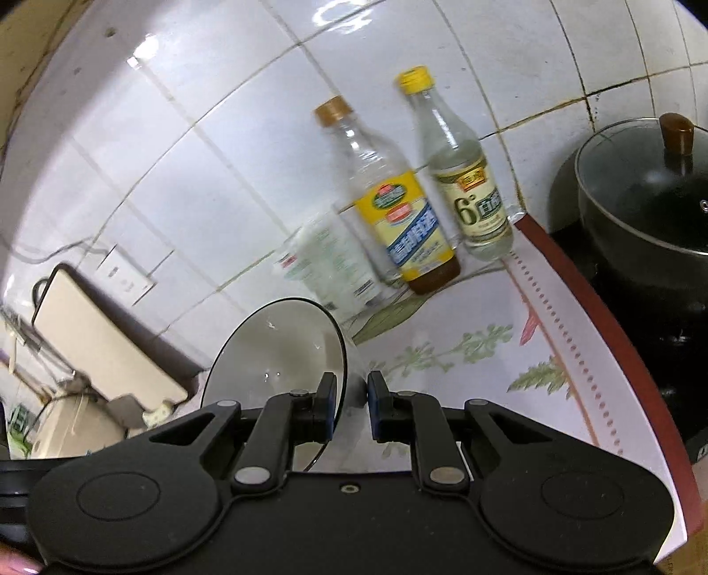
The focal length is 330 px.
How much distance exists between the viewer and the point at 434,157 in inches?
12.78

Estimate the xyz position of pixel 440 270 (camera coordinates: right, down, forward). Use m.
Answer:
(0.115, -0.046, 0.399)

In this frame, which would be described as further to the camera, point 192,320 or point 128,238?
point 192,320

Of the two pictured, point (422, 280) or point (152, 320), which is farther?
point (152, 320)

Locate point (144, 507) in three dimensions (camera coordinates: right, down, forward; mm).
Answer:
(-36, 35, 41)

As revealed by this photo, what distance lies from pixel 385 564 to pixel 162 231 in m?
0.48

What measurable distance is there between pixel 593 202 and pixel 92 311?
725mm

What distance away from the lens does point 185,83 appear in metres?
0.28

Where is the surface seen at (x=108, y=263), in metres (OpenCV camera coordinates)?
(-0.385, -0.070, 0.423)

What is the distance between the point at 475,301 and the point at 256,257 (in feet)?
0.97

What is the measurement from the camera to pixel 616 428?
0.631 feet

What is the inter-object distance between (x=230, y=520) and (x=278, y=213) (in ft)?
1.31

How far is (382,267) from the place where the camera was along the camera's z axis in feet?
1.44

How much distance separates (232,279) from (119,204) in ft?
0.69

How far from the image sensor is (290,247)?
41.6 centimetres

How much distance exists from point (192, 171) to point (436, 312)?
351 mm

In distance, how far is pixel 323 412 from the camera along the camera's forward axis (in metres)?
0.10

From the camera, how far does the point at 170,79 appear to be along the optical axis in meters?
0.27

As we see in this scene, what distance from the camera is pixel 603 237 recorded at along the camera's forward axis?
24.3cm

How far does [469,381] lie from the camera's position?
311 mm

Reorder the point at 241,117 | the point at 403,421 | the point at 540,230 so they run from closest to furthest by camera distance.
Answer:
1. the point at 403,421
2. the point at 241,117
3. the point at 540,230

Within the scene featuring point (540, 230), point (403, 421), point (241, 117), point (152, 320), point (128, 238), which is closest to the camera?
point (403, 421)

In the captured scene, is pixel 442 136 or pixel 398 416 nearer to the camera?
pixel 398 416
